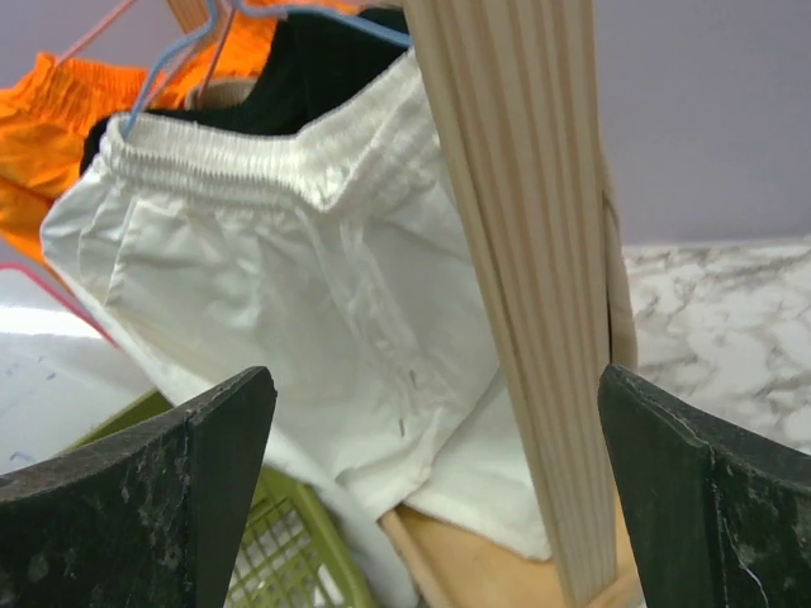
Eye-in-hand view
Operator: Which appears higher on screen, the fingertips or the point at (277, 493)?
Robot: the fingertips
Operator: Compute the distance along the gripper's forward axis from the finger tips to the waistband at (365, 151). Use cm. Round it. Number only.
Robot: 21
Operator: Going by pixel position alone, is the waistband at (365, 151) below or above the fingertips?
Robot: above
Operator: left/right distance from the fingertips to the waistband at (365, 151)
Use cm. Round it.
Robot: left by 5
